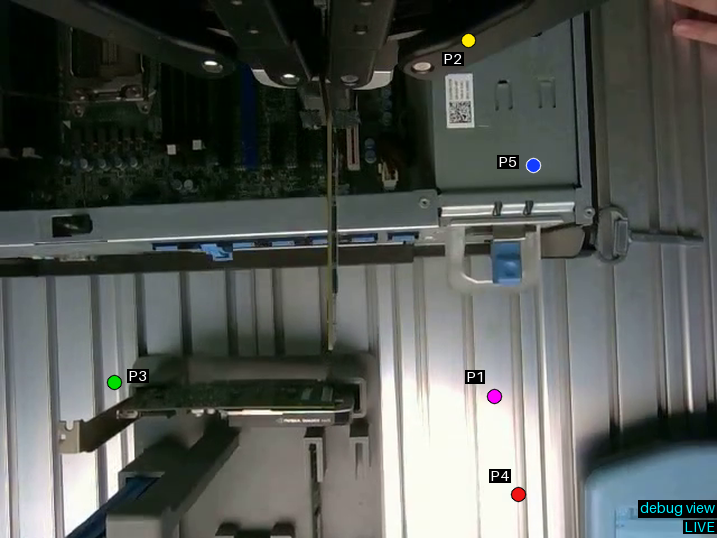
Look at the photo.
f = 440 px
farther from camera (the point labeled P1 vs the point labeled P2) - The point labeled P1
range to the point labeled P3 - 38 centimeters
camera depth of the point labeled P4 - 37 centimeters
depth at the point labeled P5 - 20 centimeters
